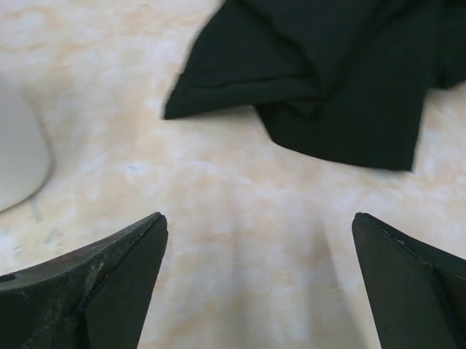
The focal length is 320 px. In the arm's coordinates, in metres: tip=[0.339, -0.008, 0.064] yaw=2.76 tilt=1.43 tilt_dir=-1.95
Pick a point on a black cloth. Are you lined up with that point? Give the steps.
Black cloth: pixel (335, 63)
Going straight down, the gripper lands at: (264, 254)
Gap right in the image ≈ 0.042 m
Gap up in the image ≈ 0.091 m
Image right, in the arm's axes = (cos(yaw), sin(yaw)) = (cos(2.76), sin(2.76)) = (-0.928, 0.372)
Image up, in the arm's axes = (-sin(yaw), cos(yaw)) = (-0.372, -0.928)
Move = gap right × image right + gap up × image up = 0.042 × (-0.928, 0.372) + 0.091 × (-0.372, -0.928) = (-0.073, -0.069) m
Goal = tip + move = (0.339, -0.008) + (-0.073, -0.069) = (0.266, -0.077) m
Length of the move = √((-0.073)² + (-0.069)²) = 0.100 m
Lined up (within 0.02 m)? 0.100 ≥ 0.02, so no
